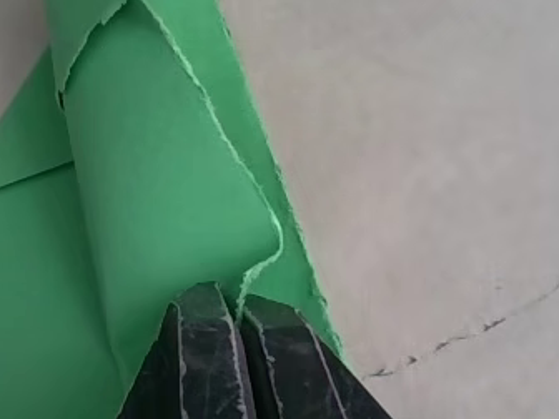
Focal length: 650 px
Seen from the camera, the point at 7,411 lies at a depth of 117 mm.
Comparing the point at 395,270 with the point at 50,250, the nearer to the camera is the point at 395,270.
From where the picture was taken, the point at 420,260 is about 112 mm away.
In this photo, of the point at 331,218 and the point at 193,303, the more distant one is the point at 331,218.
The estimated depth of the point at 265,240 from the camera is 101 mm.
